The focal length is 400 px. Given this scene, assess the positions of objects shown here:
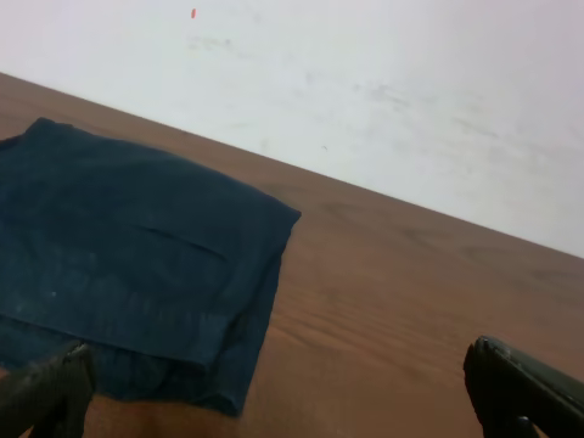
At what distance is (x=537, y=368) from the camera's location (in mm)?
78

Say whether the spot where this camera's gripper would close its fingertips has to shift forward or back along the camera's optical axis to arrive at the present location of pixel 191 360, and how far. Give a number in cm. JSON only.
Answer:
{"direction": "forward", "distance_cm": 14.5}

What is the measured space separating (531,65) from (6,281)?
1.961 ft

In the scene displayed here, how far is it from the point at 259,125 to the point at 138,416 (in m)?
0.423

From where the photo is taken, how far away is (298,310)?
13.62 inches

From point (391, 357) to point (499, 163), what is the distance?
0.375 m

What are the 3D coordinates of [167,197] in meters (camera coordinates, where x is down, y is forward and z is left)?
(-0.018, 0.339, 0.108)

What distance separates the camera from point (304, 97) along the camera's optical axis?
1.784 ft

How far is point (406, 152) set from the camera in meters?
0.574

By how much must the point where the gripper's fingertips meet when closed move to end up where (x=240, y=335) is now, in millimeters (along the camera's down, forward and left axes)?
(53, 198, 35)

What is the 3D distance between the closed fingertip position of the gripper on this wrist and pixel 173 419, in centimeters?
17.9

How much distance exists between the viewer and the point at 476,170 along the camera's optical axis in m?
0.580

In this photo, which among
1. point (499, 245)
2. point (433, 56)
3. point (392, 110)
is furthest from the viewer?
point (499, 245)

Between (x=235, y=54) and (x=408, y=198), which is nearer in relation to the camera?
(x=235, y=54)

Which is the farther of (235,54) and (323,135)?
(323,135)

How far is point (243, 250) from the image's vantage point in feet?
1.088

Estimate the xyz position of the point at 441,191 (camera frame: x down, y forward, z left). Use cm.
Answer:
(-4.1, 60.0, -22.4)

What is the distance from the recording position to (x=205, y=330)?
0.262 m

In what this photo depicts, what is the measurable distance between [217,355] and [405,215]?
0.391 meters

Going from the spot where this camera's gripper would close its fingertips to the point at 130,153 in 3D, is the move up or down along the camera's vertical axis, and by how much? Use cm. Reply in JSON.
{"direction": "up", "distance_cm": 9.7}

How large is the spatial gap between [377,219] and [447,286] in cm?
12.8

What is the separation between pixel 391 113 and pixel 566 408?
1.708ft

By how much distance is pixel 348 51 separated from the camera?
20.10 inches

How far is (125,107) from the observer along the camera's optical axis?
569 mm

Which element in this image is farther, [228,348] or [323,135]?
[323,135]

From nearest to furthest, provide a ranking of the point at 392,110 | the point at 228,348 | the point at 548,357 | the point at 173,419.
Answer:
the point at 173,419 < the point at 228,348 < the point at 548,357 < the point at 392,110

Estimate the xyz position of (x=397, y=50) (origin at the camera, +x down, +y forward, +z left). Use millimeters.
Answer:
(-215, 507, -134)
